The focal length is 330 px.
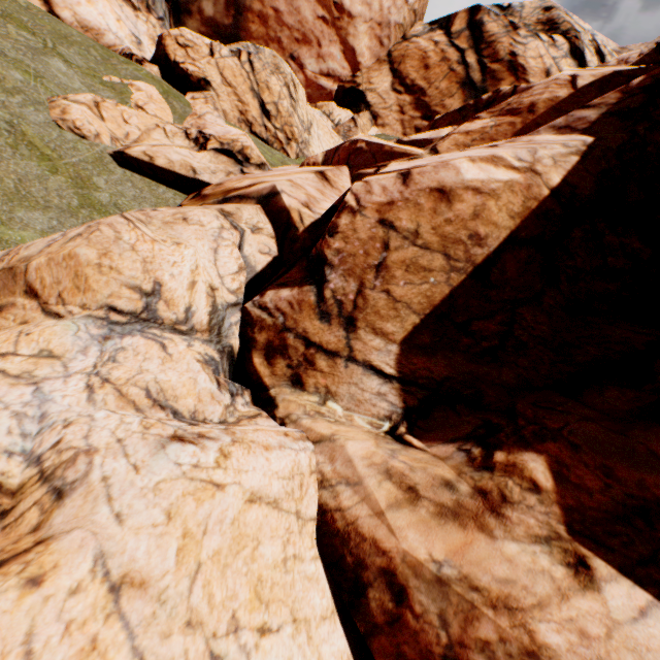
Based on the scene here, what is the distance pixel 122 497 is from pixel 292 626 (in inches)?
91.4

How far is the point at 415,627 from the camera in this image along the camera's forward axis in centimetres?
374

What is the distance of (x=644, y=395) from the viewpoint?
544 centimetres

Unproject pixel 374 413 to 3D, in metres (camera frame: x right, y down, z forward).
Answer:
(0.82, 1.52, 6.05)

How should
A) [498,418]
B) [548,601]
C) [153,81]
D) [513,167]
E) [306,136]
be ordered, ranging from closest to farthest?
1. [548,601]
2. [498,418]
3. [513,167]
4. [153,81]
5. [306,136]

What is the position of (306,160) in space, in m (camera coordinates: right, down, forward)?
(-1.07, -7.84, 15.25)

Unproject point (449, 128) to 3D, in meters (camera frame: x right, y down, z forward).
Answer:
(5.02, -8.50, 13.91)

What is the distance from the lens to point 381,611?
3.90 m

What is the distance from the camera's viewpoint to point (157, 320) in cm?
614

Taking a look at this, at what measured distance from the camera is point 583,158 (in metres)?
7.43

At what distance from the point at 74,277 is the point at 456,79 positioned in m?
33.2

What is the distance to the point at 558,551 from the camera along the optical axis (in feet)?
12.7

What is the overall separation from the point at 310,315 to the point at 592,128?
28.4 ft

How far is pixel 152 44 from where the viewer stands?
21188 mm

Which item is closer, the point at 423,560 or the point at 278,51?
the point at 423,560

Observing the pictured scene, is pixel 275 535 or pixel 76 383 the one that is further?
pixel 76 383

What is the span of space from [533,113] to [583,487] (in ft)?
40.4

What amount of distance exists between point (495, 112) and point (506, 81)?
66.1 feet

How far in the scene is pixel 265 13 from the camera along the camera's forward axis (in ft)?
84.2

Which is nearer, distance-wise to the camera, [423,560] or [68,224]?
[423,560]

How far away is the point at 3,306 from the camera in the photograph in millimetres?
5609

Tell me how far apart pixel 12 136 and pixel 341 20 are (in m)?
28.6

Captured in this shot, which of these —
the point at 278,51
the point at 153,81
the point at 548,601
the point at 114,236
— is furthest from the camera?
the point at 278,51
